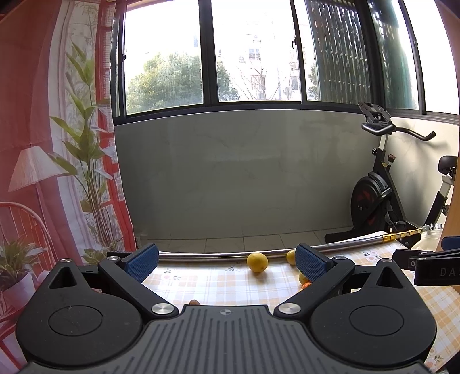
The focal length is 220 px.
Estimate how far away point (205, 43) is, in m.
1.397
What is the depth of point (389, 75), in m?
1.246
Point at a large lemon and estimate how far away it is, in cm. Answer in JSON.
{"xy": [258, 263], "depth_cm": 56.1}
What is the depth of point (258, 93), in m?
1.534
